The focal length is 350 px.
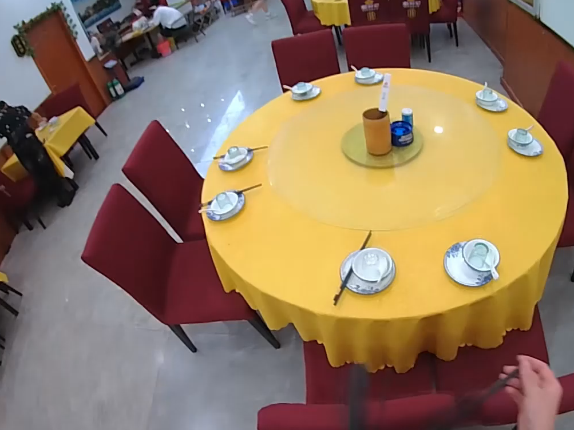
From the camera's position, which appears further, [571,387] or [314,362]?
[314,362]

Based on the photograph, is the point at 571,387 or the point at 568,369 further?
the point at 568,369

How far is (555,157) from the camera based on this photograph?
112.6 centimetres

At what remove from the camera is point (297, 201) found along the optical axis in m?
1.30

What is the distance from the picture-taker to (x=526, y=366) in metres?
0.40

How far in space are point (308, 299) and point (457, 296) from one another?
429 mm

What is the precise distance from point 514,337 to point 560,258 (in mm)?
933

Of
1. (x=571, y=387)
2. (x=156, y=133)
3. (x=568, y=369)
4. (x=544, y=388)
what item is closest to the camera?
(x=544, y=388)

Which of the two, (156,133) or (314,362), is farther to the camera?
(156,133)

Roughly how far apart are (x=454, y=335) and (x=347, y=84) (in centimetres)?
142.1

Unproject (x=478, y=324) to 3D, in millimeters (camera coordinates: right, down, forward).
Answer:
(587, 331, 930)

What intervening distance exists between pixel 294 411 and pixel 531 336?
942mm

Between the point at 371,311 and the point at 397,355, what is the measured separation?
0.744 feet

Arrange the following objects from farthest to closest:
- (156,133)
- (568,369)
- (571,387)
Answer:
(156,133) > (568,369) > (571,387)

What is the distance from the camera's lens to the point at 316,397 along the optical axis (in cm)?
111.6

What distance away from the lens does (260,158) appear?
5.110ft

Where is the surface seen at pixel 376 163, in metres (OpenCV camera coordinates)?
(0.341, -0.202, 1.318)

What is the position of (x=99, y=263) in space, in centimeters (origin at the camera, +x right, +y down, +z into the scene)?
(-75.6, 16.6, 125.2)

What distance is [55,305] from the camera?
253.1 centimetres

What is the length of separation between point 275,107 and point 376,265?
3.925 ft

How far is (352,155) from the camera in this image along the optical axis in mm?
1366

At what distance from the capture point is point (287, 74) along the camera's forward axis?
2.24m

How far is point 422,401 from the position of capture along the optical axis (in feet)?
1.79
